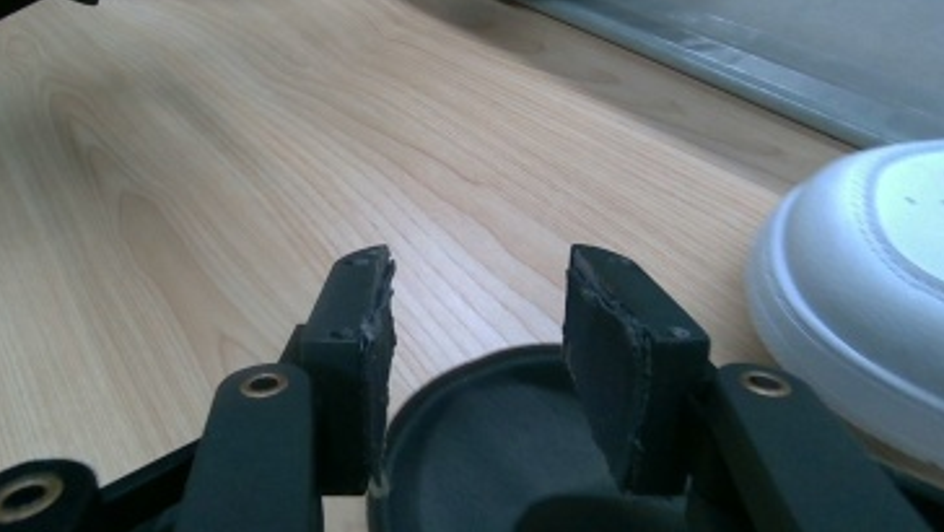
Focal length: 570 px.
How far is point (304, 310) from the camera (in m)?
0.235
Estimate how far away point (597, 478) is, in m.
0.157
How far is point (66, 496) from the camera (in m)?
0.055
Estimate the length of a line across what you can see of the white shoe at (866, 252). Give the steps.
Real span ≈ 8.0 cm
Endpoints: (866, 151), (866, 432)
Apparent span = 432 - 151 = 281 px
